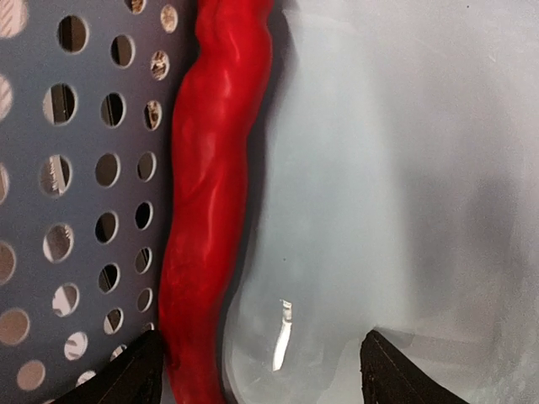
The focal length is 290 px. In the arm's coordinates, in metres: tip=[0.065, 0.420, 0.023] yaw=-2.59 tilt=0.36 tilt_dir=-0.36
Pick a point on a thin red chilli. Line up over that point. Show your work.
Thin red chilli: at (210, 210)
Spot straight below the gripper: (267, 337)
Offset right in the image ≈ -0.010 m
Offset up in the image ≈ 0.052 m
Image right, in the arm's axes = (cos(yaw), sin(yaw)) = (cos(-2.59), sin(-2.59)) = (-0.852, -0.524)
Image up, in the arm's axes = (-sin(yaw), cos(yaw)) = (0.524, -0.852)
Move = offset right · image right + offset up · image up = -0.010 · (-0.852, -0.524) + 0.052 · (0.524, -0.852) = (0.036, -0.039) m
New position = tip + move = (0.065, 0.420) + (0.036, -0.039) = (0.101, 0.381) m
Distance to move = √(0.036² + (-0.039)²) = 0.053 m
Lined up already (within 0.02 m)? 0.053 ≥ 0.02, so no
